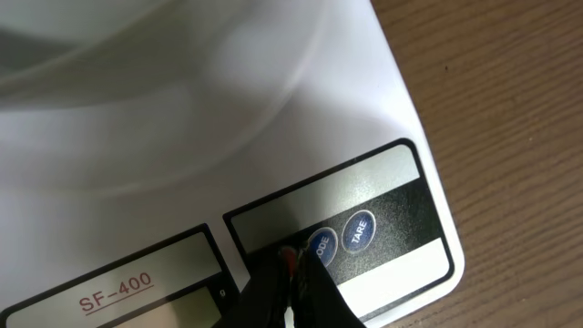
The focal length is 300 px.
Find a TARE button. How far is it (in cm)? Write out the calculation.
Location: (358, 230)
Opposite edges: (348, 252), (369, 211)
Apparent span = √((369 − 348)² + (252 − 211)²) = 46 px
Physical span ≈ 1.6 cm
Depth = focal length × physical span ÷ apparent span = 300 × 1.6 ÷ 46 = 10.4 cm
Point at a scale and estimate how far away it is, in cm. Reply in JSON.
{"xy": [383, 108], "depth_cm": 10.0}
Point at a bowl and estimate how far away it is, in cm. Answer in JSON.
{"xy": [137, 74], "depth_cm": 9.3}
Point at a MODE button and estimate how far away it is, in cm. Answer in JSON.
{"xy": [321, 245], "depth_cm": 10.1}
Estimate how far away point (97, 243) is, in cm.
9.1
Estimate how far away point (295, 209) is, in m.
0.10
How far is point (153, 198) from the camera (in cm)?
9.3
